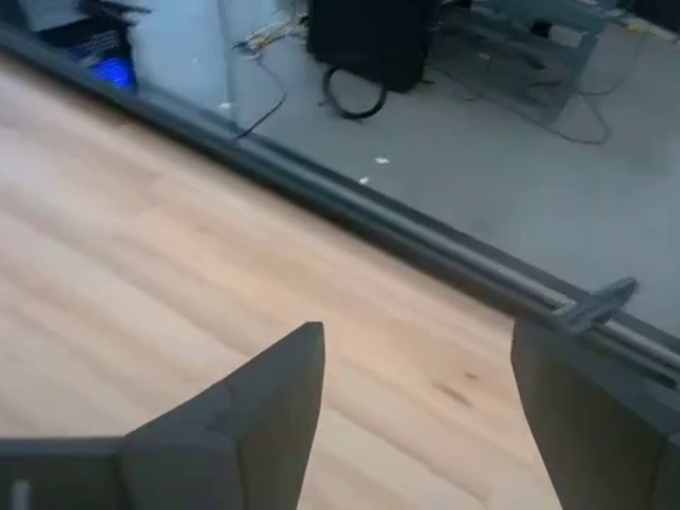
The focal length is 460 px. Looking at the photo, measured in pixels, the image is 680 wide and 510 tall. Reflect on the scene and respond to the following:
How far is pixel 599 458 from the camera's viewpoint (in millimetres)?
68

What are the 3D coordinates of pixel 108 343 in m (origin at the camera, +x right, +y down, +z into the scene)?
(-0.137, 0.053, 0.285)

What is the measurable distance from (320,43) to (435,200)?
1.135 metres

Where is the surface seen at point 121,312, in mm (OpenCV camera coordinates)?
(-136, 36, 301)

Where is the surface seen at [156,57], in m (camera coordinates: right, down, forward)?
(-0.861, -0.936, 2.255)

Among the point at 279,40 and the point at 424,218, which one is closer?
the point at 424,218

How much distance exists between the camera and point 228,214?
14.72 inches

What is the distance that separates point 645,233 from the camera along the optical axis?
1.855m

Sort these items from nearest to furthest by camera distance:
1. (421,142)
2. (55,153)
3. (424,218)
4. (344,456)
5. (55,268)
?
(344,456)
(55,268)
(55,153)
(424,218)
(421,142)

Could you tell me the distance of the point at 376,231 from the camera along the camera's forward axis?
0.361m

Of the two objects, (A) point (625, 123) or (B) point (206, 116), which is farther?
(A) point (625, 123)

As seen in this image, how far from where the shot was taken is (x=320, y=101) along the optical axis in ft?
7.160

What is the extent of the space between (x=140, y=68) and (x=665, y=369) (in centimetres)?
113.6

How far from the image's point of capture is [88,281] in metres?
0.313

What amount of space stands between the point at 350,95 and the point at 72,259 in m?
2.079

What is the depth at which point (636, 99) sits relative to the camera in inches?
109.64

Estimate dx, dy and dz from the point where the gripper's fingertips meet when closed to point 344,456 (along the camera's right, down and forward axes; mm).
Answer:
(-17, 93, 147)

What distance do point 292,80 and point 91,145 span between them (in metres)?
2.034

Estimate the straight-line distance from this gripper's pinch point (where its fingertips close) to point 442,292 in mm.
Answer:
247

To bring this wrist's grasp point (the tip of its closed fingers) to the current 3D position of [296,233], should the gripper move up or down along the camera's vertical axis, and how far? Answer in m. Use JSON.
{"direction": "up", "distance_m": 0.036}

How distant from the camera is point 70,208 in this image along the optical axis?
356 millimetres

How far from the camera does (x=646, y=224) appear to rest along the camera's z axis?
6.220ft

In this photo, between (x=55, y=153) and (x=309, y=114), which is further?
(x=309, y=114)

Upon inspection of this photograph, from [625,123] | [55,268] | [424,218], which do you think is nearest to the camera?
[55,268]

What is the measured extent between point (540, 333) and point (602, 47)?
403.7 cm

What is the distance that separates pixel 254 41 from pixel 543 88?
5.562ft

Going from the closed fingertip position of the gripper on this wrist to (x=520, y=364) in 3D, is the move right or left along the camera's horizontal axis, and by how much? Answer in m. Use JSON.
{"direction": "right", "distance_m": 0.019}
